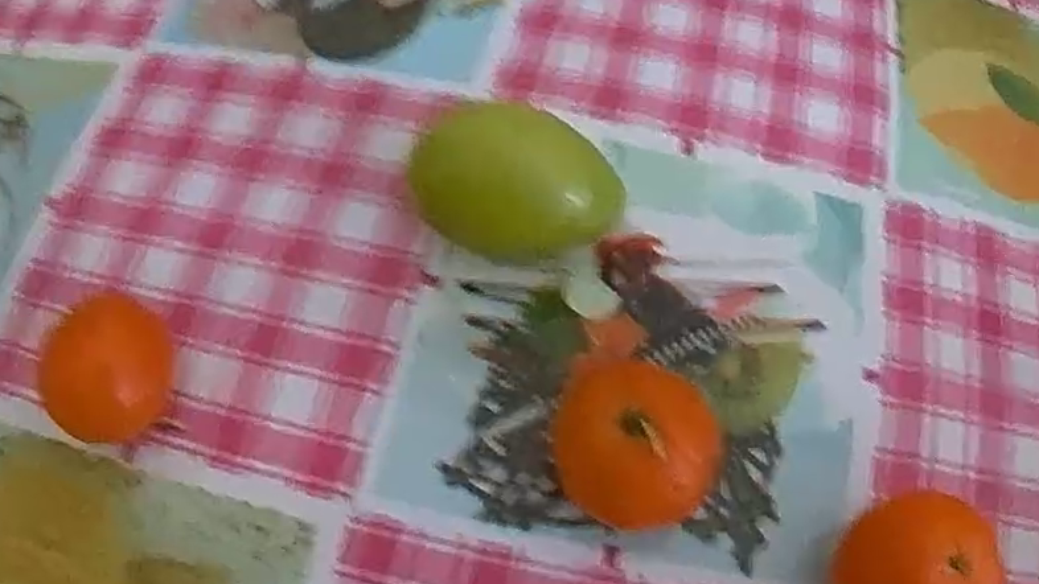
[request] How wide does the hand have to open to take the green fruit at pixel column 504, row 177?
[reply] 52 mm
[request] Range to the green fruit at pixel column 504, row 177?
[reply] 183 mm
